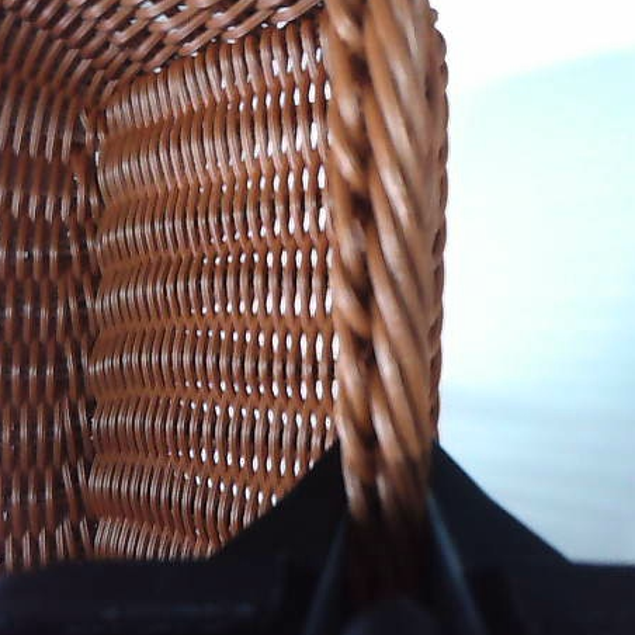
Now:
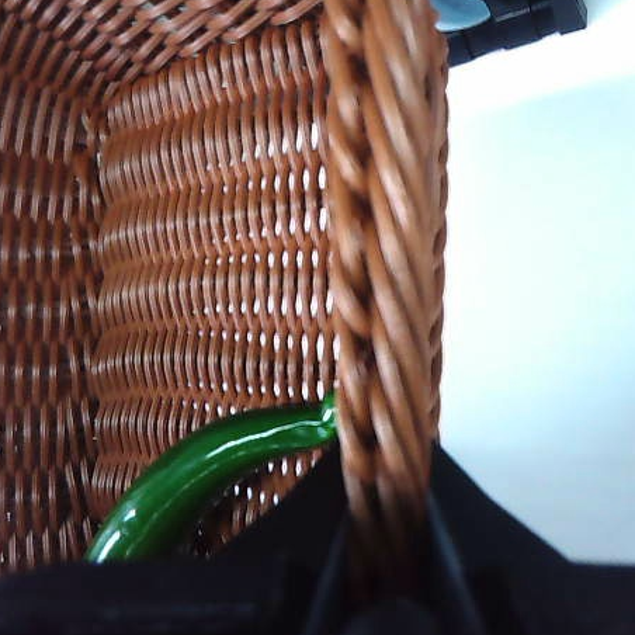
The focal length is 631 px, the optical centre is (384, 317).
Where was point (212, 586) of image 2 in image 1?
on the gripper
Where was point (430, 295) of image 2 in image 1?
moved
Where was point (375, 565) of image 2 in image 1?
on the gripper
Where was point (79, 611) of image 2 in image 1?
on the gripper
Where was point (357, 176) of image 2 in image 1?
moved
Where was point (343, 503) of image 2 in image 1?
on the gripper
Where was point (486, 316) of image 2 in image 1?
[632, 192]
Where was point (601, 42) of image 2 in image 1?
out of view
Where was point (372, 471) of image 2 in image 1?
moved
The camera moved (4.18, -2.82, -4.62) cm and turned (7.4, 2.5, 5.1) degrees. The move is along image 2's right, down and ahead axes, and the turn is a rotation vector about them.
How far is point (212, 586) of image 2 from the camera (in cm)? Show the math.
Match in image 1: it moves with the camera, so can't triangulate
Depth by eye ~ 5.6 cm
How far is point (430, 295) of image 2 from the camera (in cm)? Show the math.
Match in image 1: it moved, so can't triangulate
Depth by eye ~ 9.6 cm
